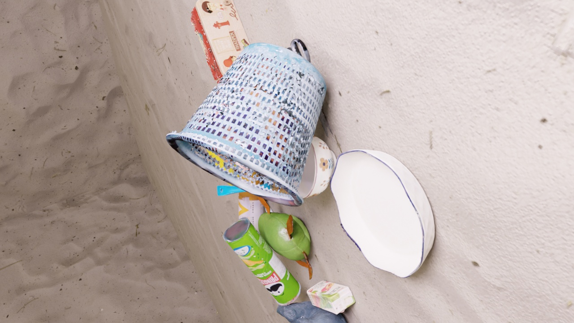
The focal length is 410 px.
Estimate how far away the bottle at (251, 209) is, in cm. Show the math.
Edge pixels: (256, 196), (256, 230)
Actual size across the line of sight ~ 9.0 cm
Size in the image = 230 - 196 = 34 px
Distance = focal length * actual size / size in the image = 410 * 9.0 / 34 = 108.5 cm
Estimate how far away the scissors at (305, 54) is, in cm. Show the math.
Edge pixels: (292, 39), (333, 134)
Actual size across the line of sight ~ 17.7 cm
Size in the image = sqrt((333 - 292)**2 + (134 - 39)**2) = 103 px
Distance = focal length * actual size / size in the image = 410 * 17.7 / 103 = 70.5 cm
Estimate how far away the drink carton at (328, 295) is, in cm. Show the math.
Edge pixels: (309, 288), (352, 304)
Actual size across the line of sight ~ 10.2 cm
Size in the image = sqrt((352 - 309)**2 + (304 - 288)**2) = 46 px
Distance = focal length * actual size / size in the image = 410 * 10.2 / 46 = 90.9 cm
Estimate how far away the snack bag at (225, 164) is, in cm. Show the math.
Edge pixels: (204, 146), (246, 170)
Actual size across the line of sight ~ 13.9 cm
Size in the image = sqrt((246 - 204)**2 + (170 - 146)**2) = 48 px
Distance = focal length * actual size / size in the image = 410 * 13.9 / 48 = 118.7 cm
